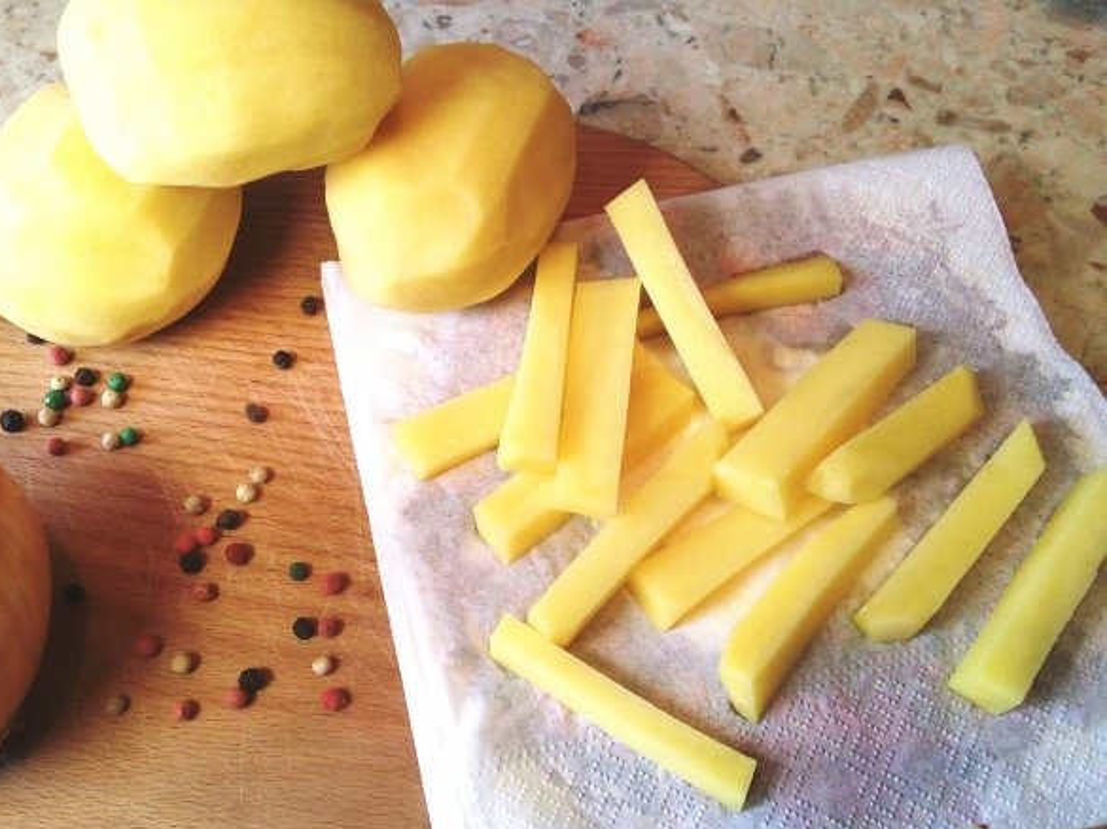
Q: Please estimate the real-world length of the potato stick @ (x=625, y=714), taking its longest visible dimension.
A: roughly 6.2cm
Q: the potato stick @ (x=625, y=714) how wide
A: roughly 1.0cm
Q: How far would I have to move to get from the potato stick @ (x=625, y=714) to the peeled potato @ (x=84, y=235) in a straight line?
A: roughly 16.4cm
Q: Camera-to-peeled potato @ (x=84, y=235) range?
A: roughly 40.0cm
